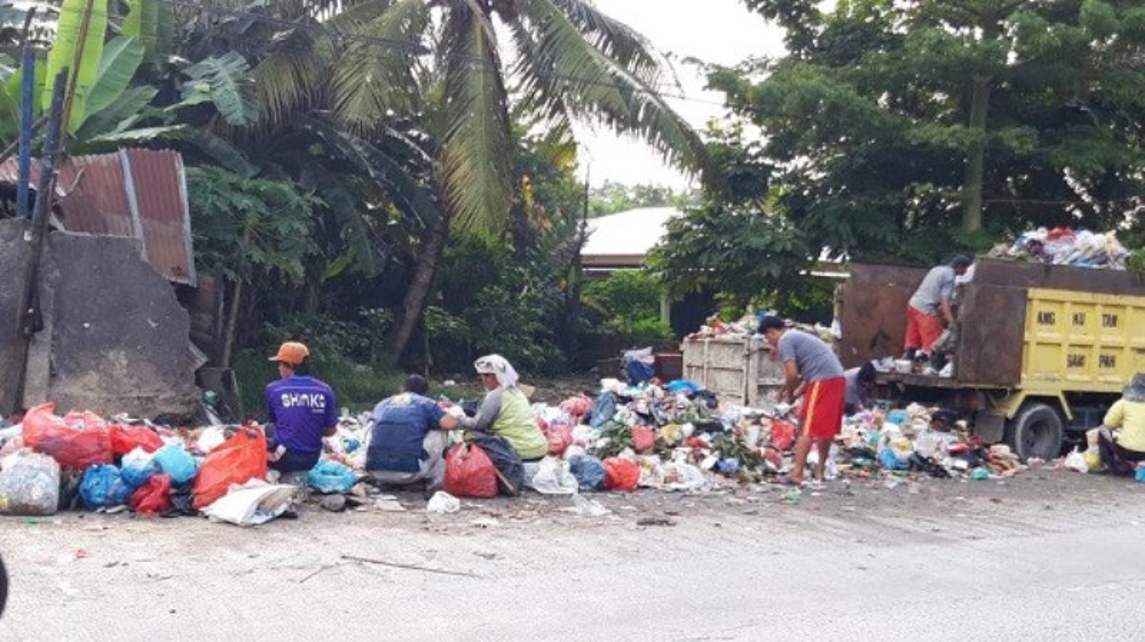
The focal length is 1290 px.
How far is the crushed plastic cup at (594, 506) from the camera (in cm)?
971.1
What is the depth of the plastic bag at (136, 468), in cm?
870.3
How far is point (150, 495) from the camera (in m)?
8.578
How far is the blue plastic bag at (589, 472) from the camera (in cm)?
1055.5
